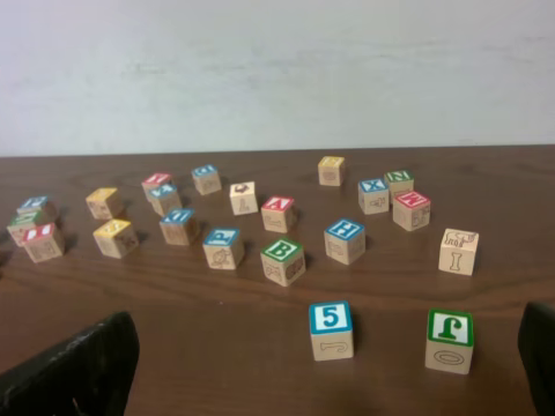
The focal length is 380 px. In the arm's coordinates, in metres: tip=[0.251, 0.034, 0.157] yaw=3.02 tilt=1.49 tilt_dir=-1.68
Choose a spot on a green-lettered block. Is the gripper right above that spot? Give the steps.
Green-lettered block: at (450, 339)
Going straight down, the gripper lands: below the picture
Gap right in the picture ≈ 0.073 m
Gap up in the picture ≈ 0.112 m
Picture right, in the arm's axes = (cos(yaw), sin(yaw)) = (cos(3.02), sin(3.02)) = (-0.993, 0.121)
Picture up, in the arm's axes = (-sin(yaw), cos(yaw)) = (-0.121, -0.993)
Move = gap right × picture right + gap up × picture up = 0.073 × (-0.993, 0.121) + 0.112 × (-0.121, -0.993) = (-0.086, -0.102) m
Goal = tip + move = (0.251, 0.034) + (-0.086, -0.102) = (0.165, -0.068) m
Length of the move = √((-0.086)² + (-0.102)²) = 0.133 m
Lined up (within 0.02 m)? 0.133 ≥ 0.02, so no
